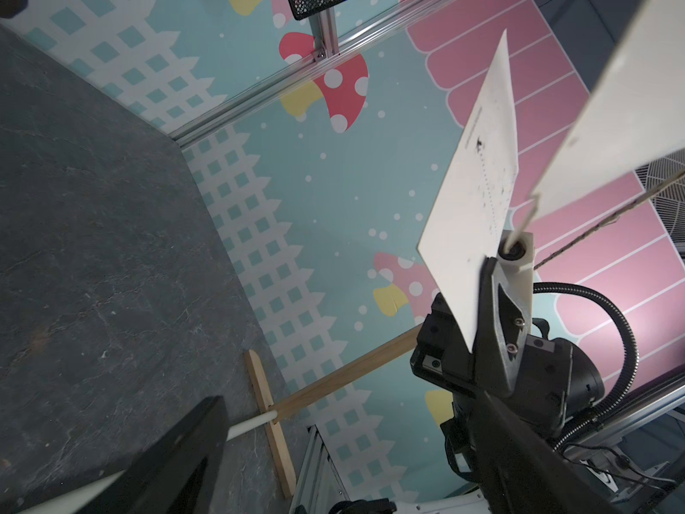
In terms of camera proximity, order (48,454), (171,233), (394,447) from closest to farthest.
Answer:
(48,454) < (171,233) < (394,447)

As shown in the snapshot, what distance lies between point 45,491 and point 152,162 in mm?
482

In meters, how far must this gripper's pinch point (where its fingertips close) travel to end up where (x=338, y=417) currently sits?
0.670

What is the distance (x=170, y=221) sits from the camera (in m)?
0.504

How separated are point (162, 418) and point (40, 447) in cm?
11.2

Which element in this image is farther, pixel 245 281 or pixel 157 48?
pixel 245 281

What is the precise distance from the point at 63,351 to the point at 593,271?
0.903 m

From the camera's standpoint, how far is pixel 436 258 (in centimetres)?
10.7

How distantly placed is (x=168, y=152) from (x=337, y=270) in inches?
17.31

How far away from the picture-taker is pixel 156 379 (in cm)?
33.0

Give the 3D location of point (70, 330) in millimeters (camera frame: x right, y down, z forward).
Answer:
(-247, 62, 266)

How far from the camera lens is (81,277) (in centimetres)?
29.9

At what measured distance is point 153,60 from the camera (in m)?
0.521

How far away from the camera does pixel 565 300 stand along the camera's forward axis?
0.643 meters

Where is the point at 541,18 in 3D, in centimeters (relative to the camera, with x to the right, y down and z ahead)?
(49.3, -55.3, 68.5)

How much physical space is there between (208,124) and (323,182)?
0.308 metres

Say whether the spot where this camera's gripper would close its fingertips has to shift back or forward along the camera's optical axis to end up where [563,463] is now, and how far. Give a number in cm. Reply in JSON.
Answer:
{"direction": "back", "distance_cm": 2.9}

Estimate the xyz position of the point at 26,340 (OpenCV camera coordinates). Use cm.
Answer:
(-24.8, 6.1, 23.1)

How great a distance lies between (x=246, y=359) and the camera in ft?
1.735

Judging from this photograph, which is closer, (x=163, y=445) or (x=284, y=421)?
(x=163, y=445)

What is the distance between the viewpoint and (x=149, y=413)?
303 millimetres

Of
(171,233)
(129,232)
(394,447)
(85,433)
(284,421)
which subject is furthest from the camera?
(394,447)

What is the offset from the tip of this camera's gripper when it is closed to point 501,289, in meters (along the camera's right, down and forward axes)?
(0.099, -0.029, 0.084)

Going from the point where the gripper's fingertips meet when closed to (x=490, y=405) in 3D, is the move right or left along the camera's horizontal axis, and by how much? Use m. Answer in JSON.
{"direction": "right", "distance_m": 0.043}

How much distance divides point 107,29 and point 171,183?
0.234 metres

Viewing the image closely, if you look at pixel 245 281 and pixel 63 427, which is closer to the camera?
pixel 63 427

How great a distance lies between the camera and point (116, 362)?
0.963 ft
